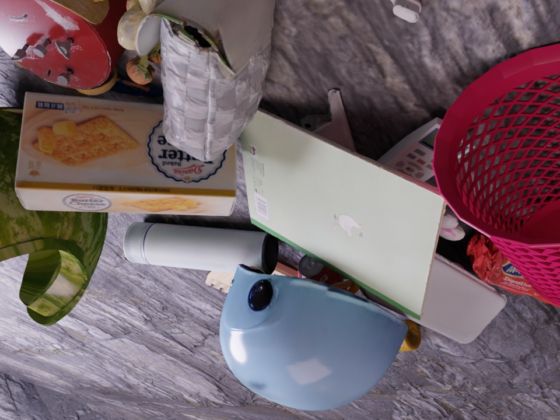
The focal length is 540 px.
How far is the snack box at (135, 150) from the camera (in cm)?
55.6
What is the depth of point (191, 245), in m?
0.78
